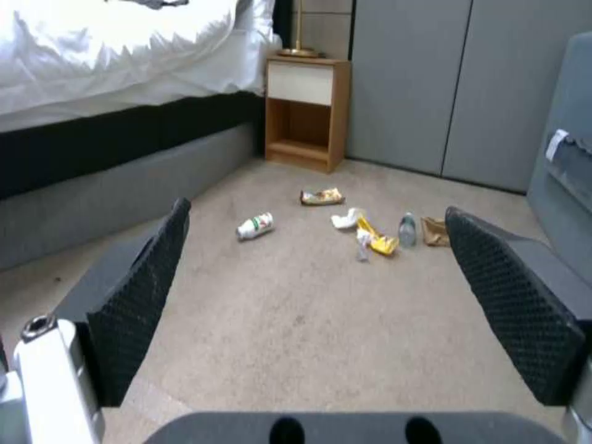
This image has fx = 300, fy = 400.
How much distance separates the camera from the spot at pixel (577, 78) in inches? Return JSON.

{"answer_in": 45.6}

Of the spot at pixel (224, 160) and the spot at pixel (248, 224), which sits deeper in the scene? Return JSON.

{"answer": "spot at pixel (224, 160)"}

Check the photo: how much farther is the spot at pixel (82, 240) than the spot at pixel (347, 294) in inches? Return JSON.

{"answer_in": 5.0}

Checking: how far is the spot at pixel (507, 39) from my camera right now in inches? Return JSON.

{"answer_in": 53.8}

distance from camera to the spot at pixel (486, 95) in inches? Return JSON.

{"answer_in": 57.3}

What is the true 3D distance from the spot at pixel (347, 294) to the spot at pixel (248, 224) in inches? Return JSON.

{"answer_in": 15.0}

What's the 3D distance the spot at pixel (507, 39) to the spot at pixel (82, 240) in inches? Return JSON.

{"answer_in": 71.9}

